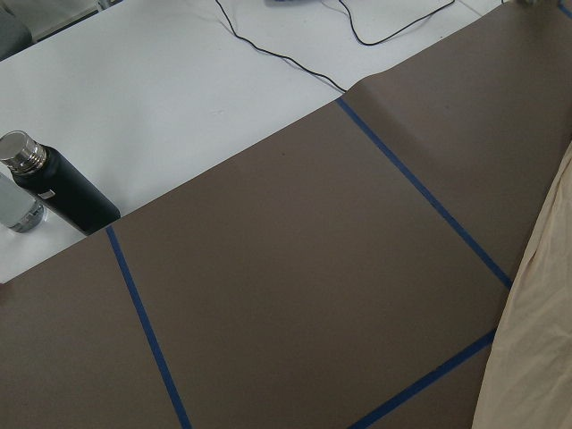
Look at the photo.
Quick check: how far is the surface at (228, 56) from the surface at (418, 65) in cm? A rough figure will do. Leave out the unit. 42
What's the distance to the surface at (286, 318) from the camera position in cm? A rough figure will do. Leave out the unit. 51
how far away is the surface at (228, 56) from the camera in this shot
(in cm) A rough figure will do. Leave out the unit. 89
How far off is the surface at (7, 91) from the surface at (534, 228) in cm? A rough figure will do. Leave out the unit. 108
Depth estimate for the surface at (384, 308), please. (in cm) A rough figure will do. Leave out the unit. 49
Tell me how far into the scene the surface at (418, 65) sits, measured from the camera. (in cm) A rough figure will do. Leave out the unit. 66
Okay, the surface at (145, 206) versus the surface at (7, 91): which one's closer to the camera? surface at (145, 206)
